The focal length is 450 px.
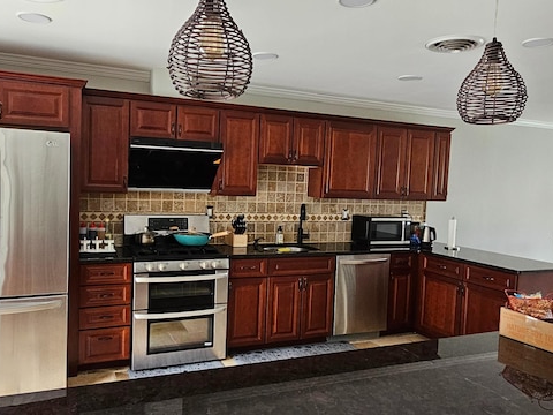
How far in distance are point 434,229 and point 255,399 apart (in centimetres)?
438

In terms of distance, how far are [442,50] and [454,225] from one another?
7.01ft

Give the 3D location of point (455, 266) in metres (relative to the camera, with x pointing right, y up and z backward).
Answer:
(1.67, -0.55, -4.28)

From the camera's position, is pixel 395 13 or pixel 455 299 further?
pixel 455 299

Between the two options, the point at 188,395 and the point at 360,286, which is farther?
the point at 360,286

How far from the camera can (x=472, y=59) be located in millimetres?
3422

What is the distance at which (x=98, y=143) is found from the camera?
362cm

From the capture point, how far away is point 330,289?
4.30 m

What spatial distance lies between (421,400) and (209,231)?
3.28 meters

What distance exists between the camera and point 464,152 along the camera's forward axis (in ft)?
19.0

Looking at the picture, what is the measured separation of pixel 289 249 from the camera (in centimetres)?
446

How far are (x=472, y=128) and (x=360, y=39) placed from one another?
11.1 feet

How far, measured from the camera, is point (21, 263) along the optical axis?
2983 mm

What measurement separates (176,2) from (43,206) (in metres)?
1.63

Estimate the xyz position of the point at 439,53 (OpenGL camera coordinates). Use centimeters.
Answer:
(117, 111, -330)

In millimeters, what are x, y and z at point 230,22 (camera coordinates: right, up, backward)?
(-154, 624, -1522)

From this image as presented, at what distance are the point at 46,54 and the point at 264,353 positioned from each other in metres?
3.10

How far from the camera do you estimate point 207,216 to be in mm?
4363

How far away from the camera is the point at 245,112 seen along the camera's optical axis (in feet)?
13.6

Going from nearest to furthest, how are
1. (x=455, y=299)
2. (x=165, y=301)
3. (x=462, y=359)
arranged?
(x=462, y=359) < (x=165, y=301) < (x=455, y=299)

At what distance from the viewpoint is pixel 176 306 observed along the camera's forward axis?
3.62 metres

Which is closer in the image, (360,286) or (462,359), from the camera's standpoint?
(462,359)

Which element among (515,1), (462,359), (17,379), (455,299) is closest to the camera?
(462,359)
